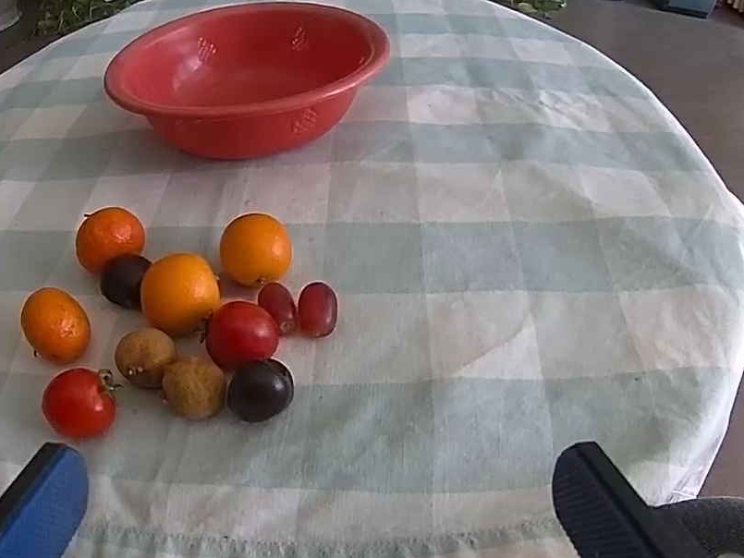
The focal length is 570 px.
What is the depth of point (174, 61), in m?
0.41
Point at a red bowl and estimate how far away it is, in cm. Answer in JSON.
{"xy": [251, 79], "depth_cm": 43.9}
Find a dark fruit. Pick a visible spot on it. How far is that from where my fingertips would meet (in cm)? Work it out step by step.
Where the fingertips would meet: pixel (322, 442), depth ≈ 12.9 cm
Dark fruit: pixel (262, 388), depth ≈ 22.8 cm
Forward = object depth - fingertip depth = 22.8 - 12.9 = 9.9 cm
Right of the fingertips ≈ -2.4 cm
Down from the fingertips ≈ 0.5 cm
Distance = √(forward² + right² + down²) = √(9.9² + (-2.4)² + 0.5²) = 10.2 cm
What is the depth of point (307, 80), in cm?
42.8
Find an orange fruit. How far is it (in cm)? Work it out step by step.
Location: (179, 288)
Edges: (148, 322), (207, 263)
Apparent span = √((207 - 148)² + (322 - 263)²) = 83 px
Physical span ≈ 4.0 cm
Depth = focal length · physical span / apparent span = 570 · 4.0 / 83 = 27.5 cm
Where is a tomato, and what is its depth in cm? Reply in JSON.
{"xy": [77, 405], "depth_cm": 22.5}
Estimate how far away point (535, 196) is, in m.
0.33
